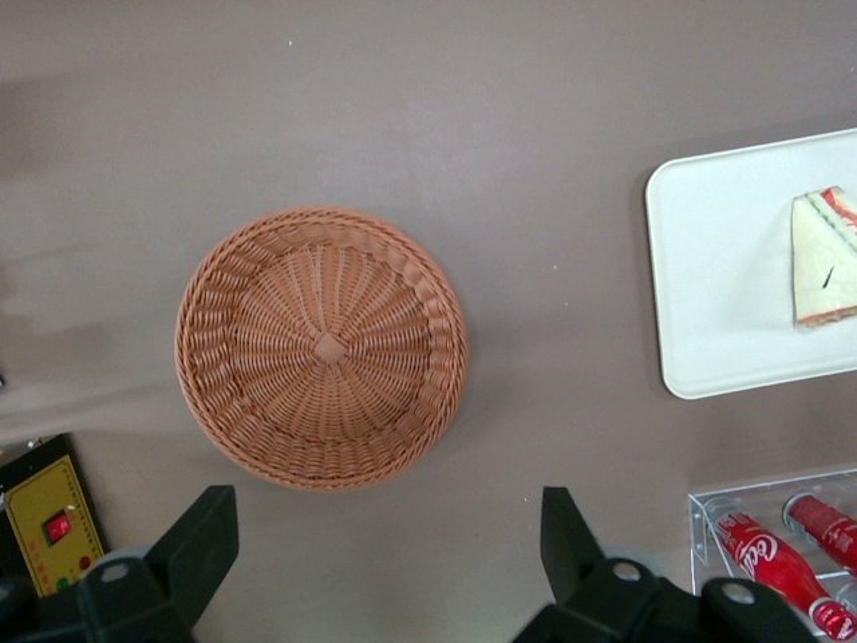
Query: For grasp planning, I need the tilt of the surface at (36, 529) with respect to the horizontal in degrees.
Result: 86
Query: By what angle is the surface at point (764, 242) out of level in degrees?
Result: 0
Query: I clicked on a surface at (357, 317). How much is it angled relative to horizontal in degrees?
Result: 2
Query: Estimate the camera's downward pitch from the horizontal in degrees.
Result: 80
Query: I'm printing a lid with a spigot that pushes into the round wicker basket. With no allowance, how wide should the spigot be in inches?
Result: 11
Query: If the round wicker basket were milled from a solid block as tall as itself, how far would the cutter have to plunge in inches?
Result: 2
